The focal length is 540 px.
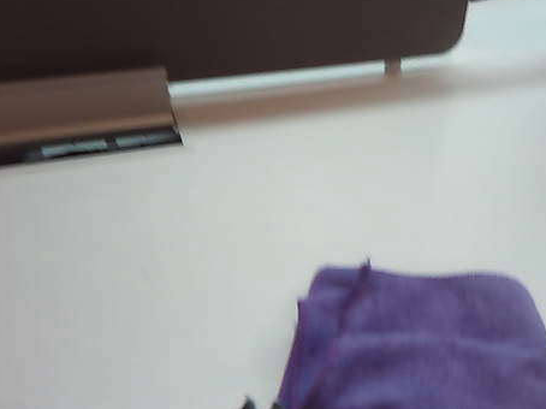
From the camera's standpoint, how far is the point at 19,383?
33.5 centimetres

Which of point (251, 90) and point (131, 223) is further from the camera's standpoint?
point (251, 90)

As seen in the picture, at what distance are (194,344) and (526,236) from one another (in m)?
0.278

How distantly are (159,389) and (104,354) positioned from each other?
0.159 feet

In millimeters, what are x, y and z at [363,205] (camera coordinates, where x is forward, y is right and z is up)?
(483, 81, -1)

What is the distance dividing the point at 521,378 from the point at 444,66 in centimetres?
59.8

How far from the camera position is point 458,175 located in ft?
1.719

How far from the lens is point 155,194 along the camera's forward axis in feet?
1.678

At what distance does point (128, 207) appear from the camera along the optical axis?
49.5 centimetres

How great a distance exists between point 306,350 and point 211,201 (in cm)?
21.1

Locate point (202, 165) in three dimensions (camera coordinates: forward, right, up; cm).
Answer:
(55.7, -7.1, 3.9)

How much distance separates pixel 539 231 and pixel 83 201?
15.62 inches

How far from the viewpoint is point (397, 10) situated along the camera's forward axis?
2.314 feet

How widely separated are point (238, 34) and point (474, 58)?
380 mm

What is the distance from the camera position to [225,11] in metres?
0.649

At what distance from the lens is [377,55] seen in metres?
0.736

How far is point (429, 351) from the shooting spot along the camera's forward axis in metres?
0.296

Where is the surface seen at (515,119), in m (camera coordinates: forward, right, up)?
(0.627, 0.286, 0.100)

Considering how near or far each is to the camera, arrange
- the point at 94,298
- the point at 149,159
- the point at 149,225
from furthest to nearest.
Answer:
the point at 149,159
the point at 149,225
the point at 94,298

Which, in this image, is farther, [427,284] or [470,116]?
[470,116]

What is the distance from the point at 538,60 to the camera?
80.1cm

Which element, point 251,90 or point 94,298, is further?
point 251,90

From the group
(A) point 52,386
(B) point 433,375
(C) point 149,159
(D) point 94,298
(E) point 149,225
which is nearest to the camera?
(B) point 433,375
